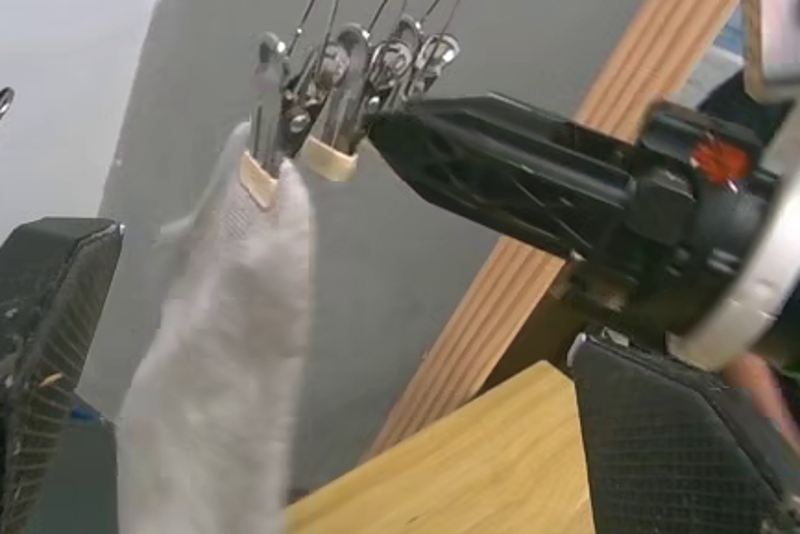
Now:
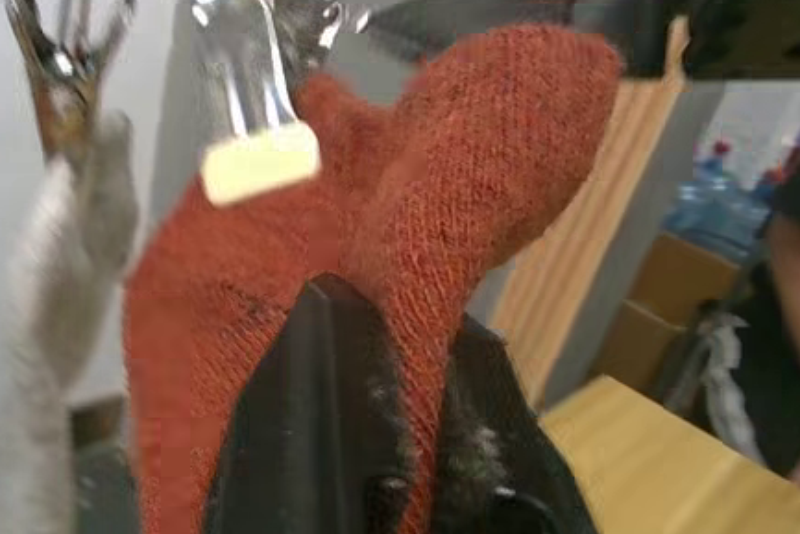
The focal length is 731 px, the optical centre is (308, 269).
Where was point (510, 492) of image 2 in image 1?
on the gripper
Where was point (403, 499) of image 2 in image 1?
on the gripper
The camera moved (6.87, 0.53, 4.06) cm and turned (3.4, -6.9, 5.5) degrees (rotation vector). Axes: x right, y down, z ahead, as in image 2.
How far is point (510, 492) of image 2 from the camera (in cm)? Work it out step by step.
Match in image 1: it moves with the camera, so can't triangulate
Estimated depth ≈ 6.2 cm
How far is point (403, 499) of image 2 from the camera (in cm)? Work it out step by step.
Match in image 1: it moves with the camera, so can't triangulate
Estimated depth ≈ 6.2 cm
